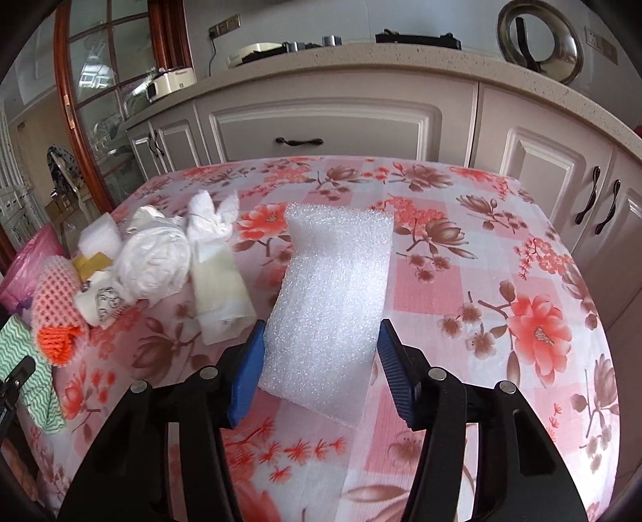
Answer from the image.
(1) How far is the point at <260, 349> from where the picture was taken, in centimeters? Tell me briefly.
Solution: Estimated at 11 cm.
(2) Say the depth of the point at <295, 461>. (in centimeters) Tell me briefly.
Solution: Roughly 10 cm.
(3) how far away is the point at <443, 320> from the camera in this shot
(in centimeters) Tell me briefly.
Solution: Close to 16 cm.
(4) From the camera's viewpoint, is the point at <421, 381> closer in than the point at <312, 87>?
Solution: yes
(5) Does the camera see the point at <526, 336> at a greater distance than the point at <155, 103>?
Solution: no
